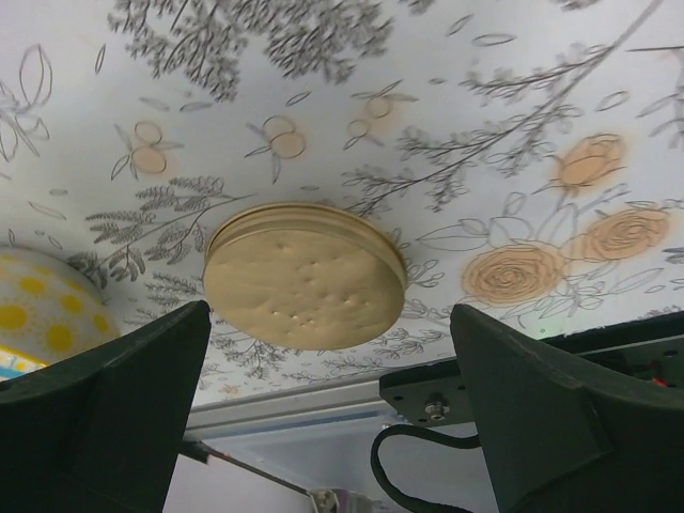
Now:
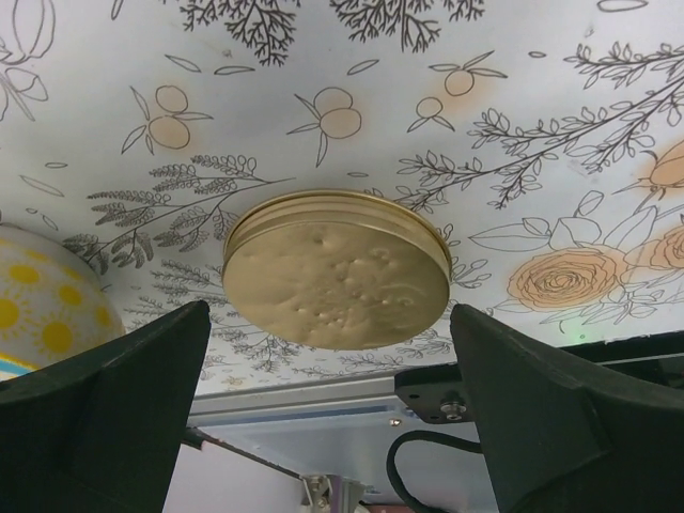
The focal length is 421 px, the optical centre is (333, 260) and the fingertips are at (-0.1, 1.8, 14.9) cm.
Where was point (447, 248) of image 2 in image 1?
[398, 250]
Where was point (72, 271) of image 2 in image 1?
[74, 284]
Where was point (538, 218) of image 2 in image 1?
[472, 219]
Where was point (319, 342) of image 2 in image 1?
[297, 343]
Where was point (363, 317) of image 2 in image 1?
[332, 318]
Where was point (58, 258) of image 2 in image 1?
[62, 273]
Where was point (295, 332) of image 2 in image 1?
[274, 335]
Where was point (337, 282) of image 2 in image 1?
[304, 284]
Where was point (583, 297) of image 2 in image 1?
[532, 291]
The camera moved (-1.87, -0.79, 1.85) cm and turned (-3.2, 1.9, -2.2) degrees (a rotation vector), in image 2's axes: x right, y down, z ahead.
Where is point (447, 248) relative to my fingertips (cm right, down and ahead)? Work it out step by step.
Match in image 1: (398, 250)
Lens distortion: small
Corrected for the turn = (398, 250) rotated by (3.2, -1.9, 2.2) degrees = (385, 229)
Parallax in x = 385 - 447 = -62 px
Pixels from centre = 385 - 333 = 52 px
Depth = (focal length * move right - pixels from centre * move ahead) / parallax = (421 * (-1.87) - 52 * 1.85) / (-62) = (-787.27 - 96.2) / (-62) = -883.47 / (-62) = 14.2 cm
Right of the camera = (x - centre x) * depth / focal length = (447 - 333) * 14.2 / 421 = 3.8 cm
Down from the camera = (y - centre y) * depth / focal length = (248 - 260) * 14.2 / 421 = -0.4 cm
From the fingertips = (right, down, depth) - fingertips = (3.8, -0.4, 14.2) - (-0.1, 1.8, 14.9) = (3.9, -2.2, -0.7) cm
Is that point where the fingertips would close? no
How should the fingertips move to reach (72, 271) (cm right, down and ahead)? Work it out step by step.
Match in image 1: (74, 284)
Lens distortion: small
Corrected for the turn = (74, 284) rotated by (3.2, -1.9, 2.2) degrees = (54, 250)
Parallax in y = 250 - 271 = -21 px
Pixels from centre = 250 - 260 = -10 px
Depth = (focal length * move down - pixels from centre * move ahead) / parallax = (421 * (-0.79) - (-10) * 1.85) / (-21) = (-332.59 - (-18.5)) / (-21) = -314.09 / (-21) = 15.0 cm
Right of the camera = (x - centre x) * depth / focal length = (72 - 333) * 15.0 / 421 = -9.3 cm
Down from the camera = (y - centre y) * depth / focal length = (271 - 260) * 15.0 / 421 = 0.4 cm
From the fingertips = (right, down, depth) - fingertips = (-9.3, 0.4, 15.0) - (-0.1, 1.8, 14.9) = (-9.2, -1.4, 0.1) cm
Is that point where the fingertips would close? no
